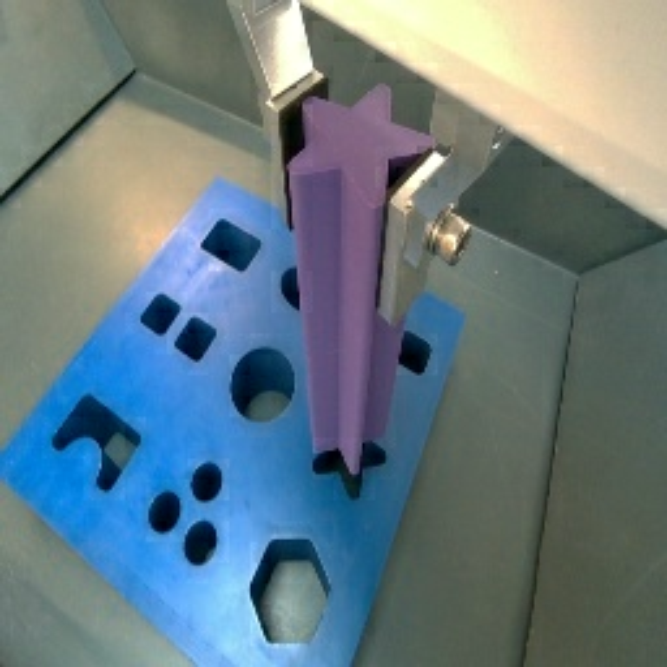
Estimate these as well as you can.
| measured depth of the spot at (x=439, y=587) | 27.5 cm. |
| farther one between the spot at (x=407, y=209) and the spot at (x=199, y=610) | The spot at (x=199, y=610). |
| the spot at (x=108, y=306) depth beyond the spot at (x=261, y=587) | 10.7 cm. |
